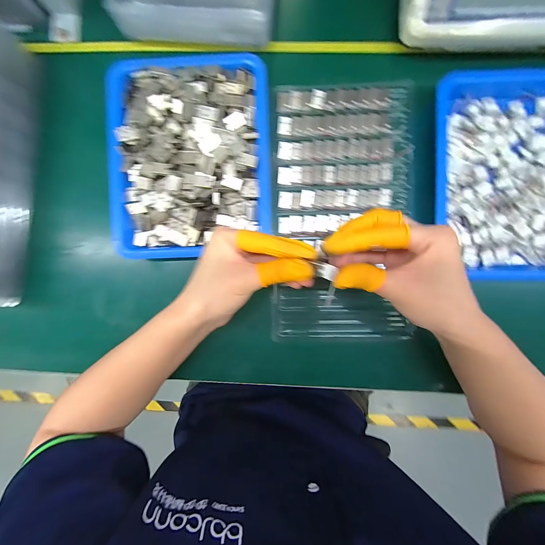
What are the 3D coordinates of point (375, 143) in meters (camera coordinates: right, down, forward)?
(0.116, -0.146, 0.278)

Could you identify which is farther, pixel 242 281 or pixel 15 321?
pixel 15 321

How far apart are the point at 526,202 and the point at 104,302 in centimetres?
49.2

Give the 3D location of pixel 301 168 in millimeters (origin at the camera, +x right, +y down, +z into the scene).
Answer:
(33, -118, 281)

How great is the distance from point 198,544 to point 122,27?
0.482 metres

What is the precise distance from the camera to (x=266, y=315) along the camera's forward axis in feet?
0.947

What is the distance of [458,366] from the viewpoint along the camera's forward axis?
8.93 inches

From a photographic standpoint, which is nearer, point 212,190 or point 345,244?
point 345,244

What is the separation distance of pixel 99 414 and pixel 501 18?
1.851 feet

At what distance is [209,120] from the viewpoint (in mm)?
256

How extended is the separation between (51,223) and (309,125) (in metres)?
0.349

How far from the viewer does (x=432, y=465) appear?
1.629 ft

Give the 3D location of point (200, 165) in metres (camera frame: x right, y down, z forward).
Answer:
(-0.076, -0.113, 0.263)

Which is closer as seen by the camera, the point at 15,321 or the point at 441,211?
the point at 441,211

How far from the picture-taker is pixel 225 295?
0.197 m

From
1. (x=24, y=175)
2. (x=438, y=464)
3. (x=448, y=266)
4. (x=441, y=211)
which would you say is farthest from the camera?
(x=438, y=464)

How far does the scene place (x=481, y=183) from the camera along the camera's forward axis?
0.268 m

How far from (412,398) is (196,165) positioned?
4.091 ft

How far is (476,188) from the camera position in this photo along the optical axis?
271 mm

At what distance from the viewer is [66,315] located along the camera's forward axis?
12.03 inches

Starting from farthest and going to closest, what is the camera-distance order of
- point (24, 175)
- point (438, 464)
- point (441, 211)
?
point (438, 464) → point (24, 175) → point (441, 211)

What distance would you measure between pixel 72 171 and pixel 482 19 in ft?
1.657

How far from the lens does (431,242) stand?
0.569ft
